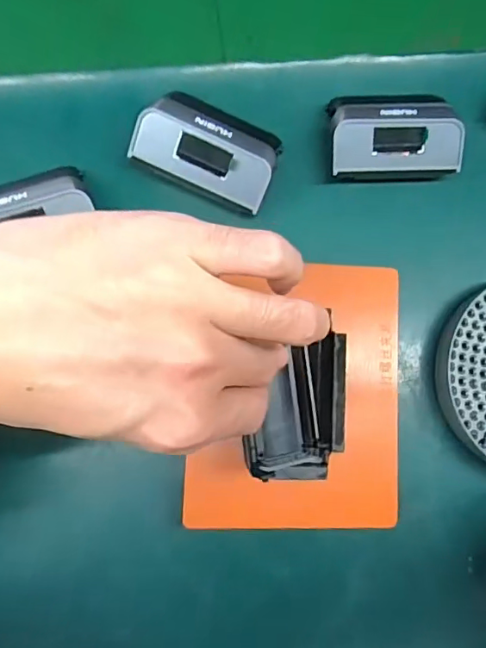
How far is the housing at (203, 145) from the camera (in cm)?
27.6
